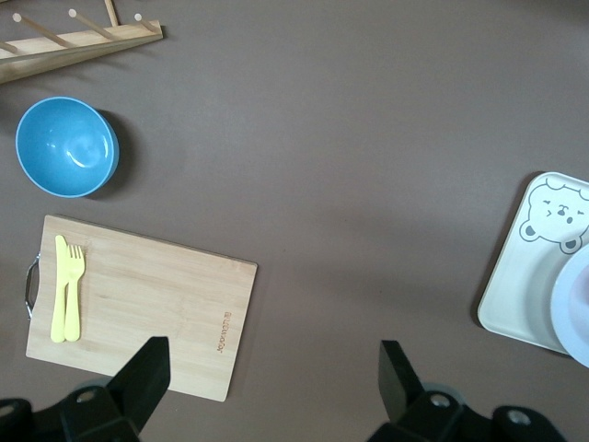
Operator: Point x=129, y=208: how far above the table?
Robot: ~0.0 cm.
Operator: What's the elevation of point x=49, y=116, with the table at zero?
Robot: ~3.8 cm.
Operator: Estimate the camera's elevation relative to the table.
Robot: ~54.1 cm.
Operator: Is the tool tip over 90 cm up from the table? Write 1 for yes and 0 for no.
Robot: 0.
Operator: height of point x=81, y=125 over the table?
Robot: ~2.0 cm.
